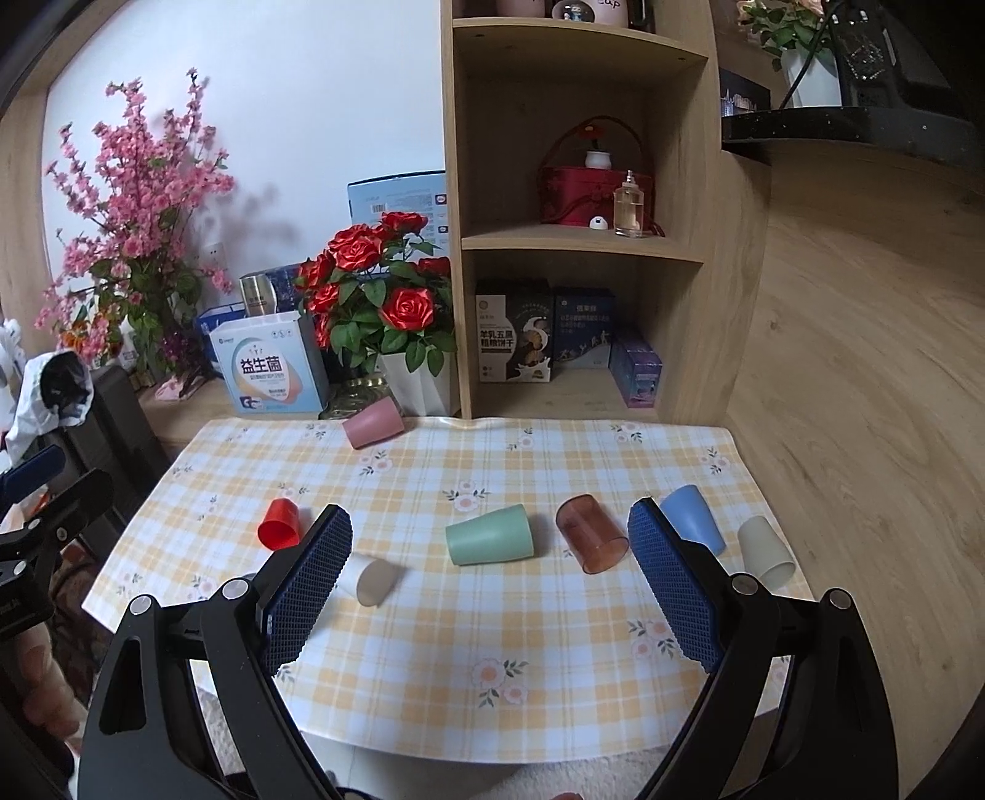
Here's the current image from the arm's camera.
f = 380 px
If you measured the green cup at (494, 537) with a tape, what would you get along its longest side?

Roughly 10.4 centimeters.

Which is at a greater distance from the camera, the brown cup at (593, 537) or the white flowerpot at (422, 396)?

The white flowerpot.

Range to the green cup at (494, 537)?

Roughly 45.2 centimeters.

